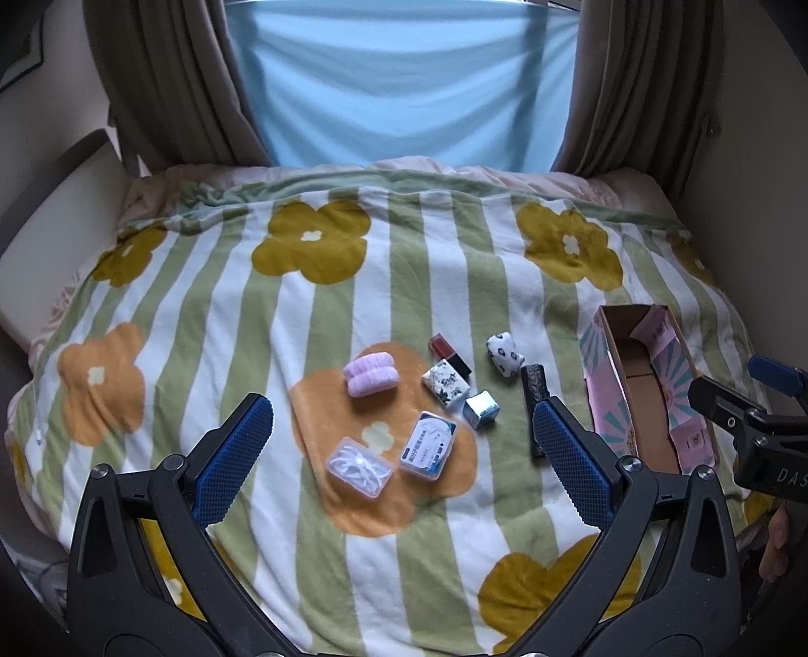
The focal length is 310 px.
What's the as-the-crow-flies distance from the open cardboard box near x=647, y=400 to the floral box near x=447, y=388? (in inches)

15.0 inches

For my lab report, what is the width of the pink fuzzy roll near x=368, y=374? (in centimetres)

7.8 centimetres

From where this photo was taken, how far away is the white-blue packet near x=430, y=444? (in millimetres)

389 millimetres

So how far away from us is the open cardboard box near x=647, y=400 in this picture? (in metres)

0.425 metres

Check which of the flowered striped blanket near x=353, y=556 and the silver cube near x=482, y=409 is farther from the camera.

the silver cube

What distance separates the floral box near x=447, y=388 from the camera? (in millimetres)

468 millimetres

